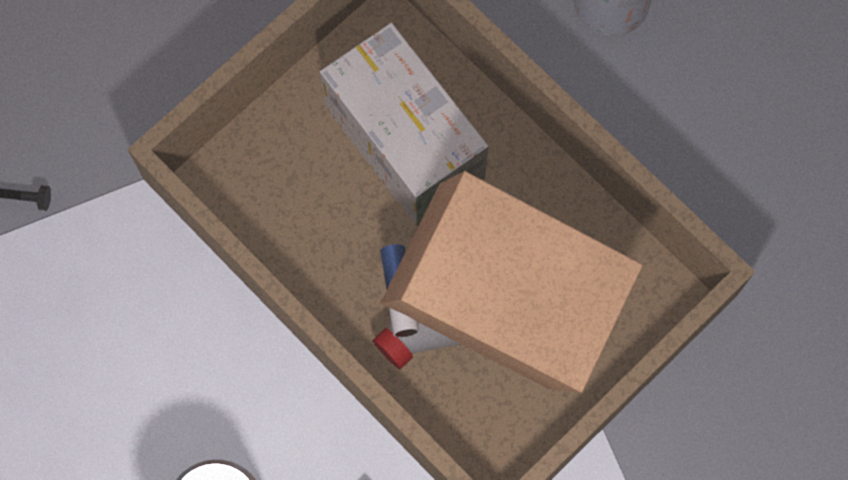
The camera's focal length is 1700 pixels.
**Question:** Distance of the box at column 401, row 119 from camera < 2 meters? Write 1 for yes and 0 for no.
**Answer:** 1

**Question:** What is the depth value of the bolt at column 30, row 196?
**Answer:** Depth: 1.29 meters.

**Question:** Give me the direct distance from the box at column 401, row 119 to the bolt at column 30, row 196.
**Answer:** My estimate is 0.29 meters.

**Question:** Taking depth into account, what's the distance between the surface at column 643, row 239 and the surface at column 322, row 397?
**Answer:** Best guess: 0.27 meters.

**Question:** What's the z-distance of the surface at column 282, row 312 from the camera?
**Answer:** Somewhere near 1.22 meters.

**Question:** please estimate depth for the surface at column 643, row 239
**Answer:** 1.29 meters, roughly.

